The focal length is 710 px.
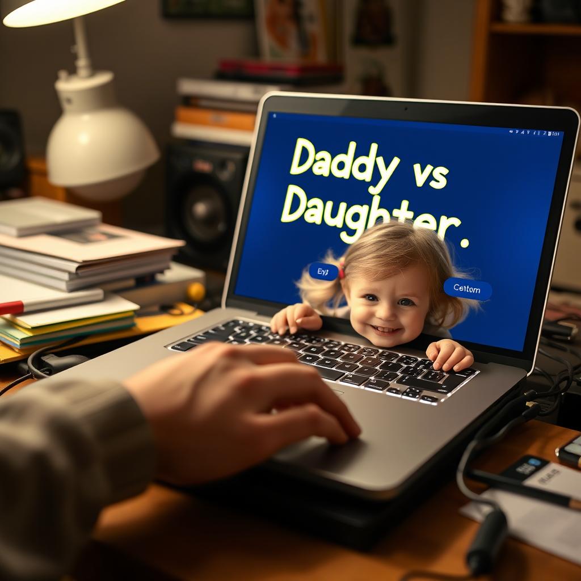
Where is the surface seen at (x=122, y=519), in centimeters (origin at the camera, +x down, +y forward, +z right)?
(17, 51, -12)

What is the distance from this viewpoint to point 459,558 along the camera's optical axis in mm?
477

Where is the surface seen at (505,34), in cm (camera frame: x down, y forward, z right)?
(-75, 210, 63)

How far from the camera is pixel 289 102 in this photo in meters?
0.86

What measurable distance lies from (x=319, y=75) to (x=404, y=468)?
1.33 m

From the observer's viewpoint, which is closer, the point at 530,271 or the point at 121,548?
the point at 121,548

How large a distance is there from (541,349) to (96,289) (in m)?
0.55

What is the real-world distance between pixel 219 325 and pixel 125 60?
1.17 m

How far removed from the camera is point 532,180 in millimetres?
708

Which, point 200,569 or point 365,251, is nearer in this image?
point 200,569

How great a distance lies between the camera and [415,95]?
8.59 ft

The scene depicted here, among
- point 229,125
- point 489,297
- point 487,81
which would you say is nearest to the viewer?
point 489,297

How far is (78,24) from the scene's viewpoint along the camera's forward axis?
1.20 m

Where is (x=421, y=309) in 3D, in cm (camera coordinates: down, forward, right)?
(2, 72, 13)

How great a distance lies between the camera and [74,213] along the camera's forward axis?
109 cm

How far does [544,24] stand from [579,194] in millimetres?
487

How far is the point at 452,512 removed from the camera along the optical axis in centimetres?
53

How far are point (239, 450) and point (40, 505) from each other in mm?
134

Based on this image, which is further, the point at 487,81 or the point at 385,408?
the point at 487,81

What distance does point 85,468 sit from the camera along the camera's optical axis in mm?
438

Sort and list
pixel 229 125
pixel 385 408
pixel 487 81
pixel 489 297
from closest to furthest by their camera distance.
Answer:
pixel 385 408 < pixel 489 297 < pixel 229 125 < pixel 487 81

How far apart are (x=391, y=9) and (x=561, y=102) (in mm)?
646

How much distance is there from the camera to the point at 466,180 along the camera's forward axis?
74 centimetres
